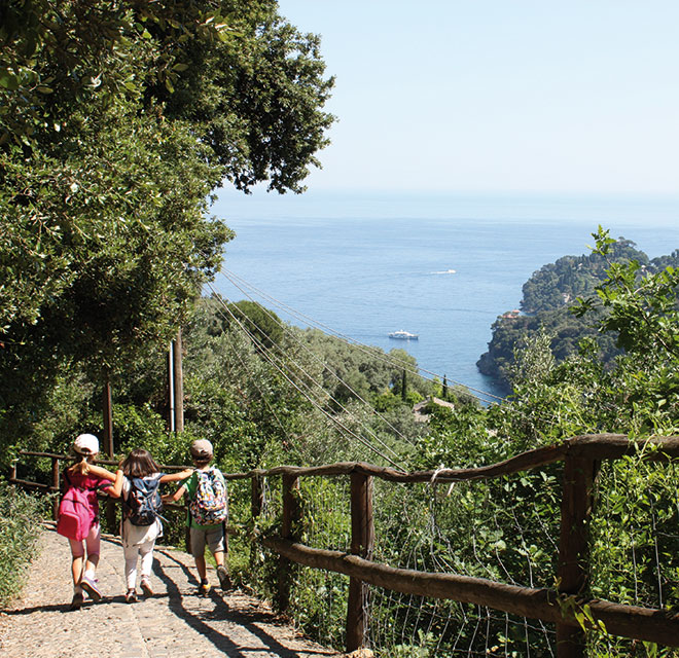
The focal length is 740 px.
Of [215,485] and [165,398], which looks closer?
[215,485]

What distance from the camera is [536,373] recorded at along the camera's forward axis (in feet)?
33.7

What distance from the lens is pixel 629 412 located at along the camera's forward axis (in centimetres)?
560

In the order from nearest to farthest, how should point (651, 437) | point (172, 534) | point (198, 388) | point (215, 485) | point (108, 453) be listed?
point (651, 437) < point (215, 485) < point (172, 534) < point (108, 453) < point (198, 388)

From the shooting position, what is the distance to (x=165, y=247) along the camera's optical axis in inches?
363

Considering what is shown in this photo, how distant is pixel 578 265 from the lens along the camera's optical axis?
3000 inches

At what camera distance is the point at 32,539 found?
23.2 feet

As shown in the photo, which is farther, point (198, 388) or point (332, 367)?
point (332, 367)

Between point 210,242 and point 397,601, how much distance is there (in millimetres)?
13610

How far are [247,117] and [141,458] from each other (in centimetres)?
1510

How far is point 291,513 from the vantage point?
5410 mm

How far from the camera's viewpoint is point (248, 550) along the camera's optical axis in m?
8.55

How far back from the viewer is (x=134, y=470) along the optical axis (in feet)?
20.2

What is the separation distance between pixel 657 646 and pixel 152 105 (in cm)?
1177

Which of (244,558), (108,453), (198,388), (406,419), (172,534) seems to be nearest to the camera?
(244,558)

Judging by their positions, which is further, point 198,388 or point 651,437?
point 198,388

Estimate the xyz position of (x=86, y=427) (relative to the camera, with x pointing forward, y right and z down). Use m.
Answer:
(23.67, -8.06, 3.14)

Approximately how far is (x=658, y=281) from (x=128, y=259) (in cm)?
544

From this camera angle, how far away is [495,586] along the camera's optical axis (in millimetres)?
3238

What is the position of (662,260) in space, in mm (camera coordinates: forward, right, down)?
(39750, 17292, -3668)

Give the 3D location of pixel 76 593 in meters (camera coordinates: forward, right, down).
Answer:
(5.77, -2.05, 2.06)

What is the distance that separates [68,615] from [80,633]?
631 millimetres

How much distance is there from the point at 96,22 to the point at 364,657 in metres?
3.95
